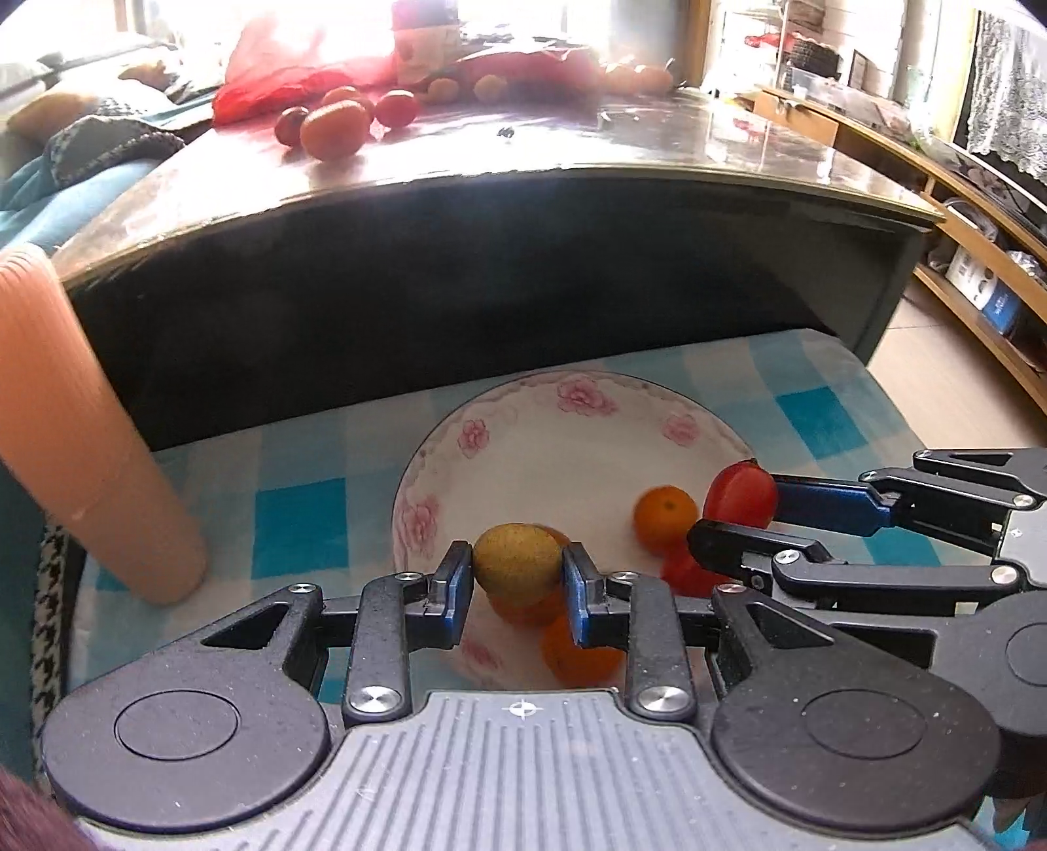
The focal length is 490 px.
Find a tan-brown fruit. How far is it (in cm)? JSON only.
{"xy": [517, 560], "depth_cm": 13.9}
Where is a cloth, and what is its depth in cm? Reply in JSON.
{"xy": [292, 501], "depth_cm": 25.3}
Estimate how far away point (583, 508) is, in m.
0.25
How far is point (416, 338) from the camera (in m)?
0.27
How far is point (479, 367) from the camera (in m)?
0.30
